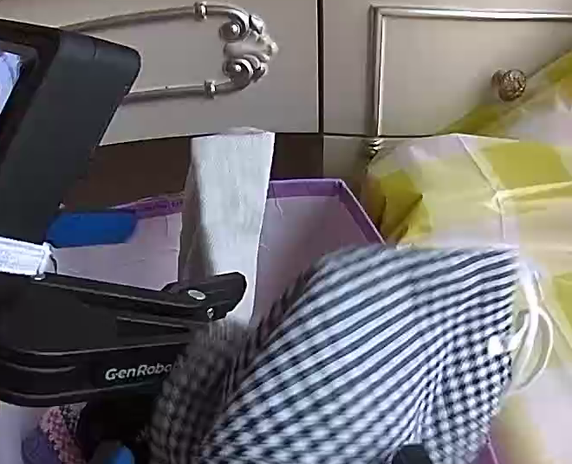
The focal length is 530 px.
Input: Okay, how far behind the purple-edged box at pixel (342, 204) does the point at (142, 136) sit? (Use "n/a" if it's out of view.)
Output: 0.075 metres.
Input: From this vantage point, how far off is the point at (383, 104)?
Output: 0.402 metres.
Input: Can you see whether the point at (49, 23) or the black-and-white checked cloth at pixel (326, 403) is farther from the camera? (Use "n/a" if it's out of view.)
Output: The point at (49, 23).
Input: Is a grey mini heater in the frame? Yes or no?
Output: No.
